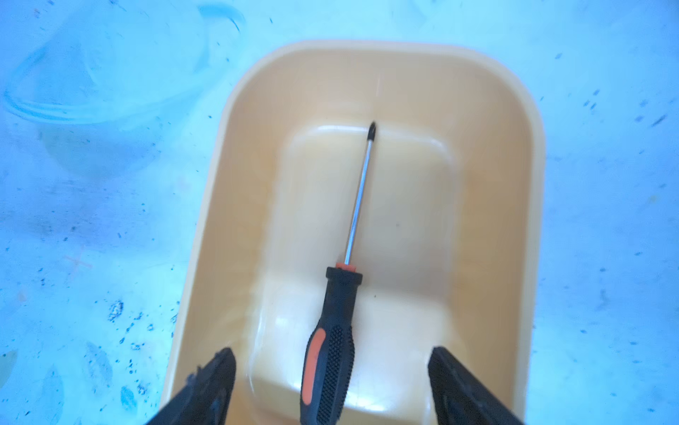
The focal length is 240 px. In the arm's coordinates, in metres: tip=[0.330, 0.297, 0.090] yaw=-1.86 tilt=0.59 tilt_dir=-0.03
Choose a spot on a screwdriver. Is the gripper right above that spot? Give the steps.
Screwdriver: pixel (338, 312)
Where the gripper would land: (348, 311)
Error right in the picture ~ -0.007 m
Error up in the picture ~ -0.001 m
Picture right, in the arm's axes = (cos(yaw), sin(yaw)) = (cos(-1.86), sin(-1.86)) = (-0.285, -0.958)
Picture up, in the arm's axes = (-sin(yaw), cos(yaw)) = (0.958, -0.285)
Move = error right * picture right + error up * picture up = -0.007 * (-0.285, -0.958) + (-0.001) * (0.958, -0.285) = (0.001, 0.007) m
Target = tip + move = (0.330, 0.297) + (0.001, 0.007) = (0.331, 0.304) m
Length of the move = sqrt(0.001**2 + 0.007**2) = 0.007 m
Lined up (within 0.02 m)? 0.007 < 0.02, so yes
